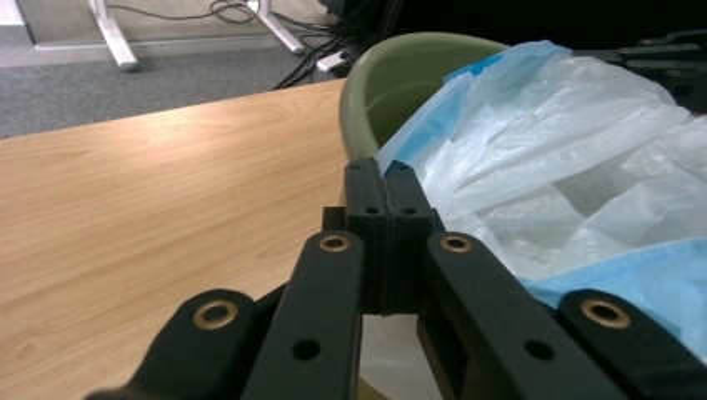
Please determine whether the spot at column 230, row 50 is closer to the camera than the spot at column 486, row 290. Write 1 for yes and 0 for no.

0

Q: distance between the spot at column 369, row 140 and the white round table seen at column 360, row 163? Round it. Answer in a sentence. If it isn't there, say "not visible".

not visible

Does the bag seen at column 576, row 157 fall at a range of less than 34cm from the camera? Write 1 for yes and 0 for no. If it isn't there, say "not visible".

1

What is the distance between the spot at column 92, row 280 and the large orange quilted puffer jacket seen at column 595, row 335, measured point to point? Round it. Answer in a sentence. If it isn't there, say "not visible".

not visible

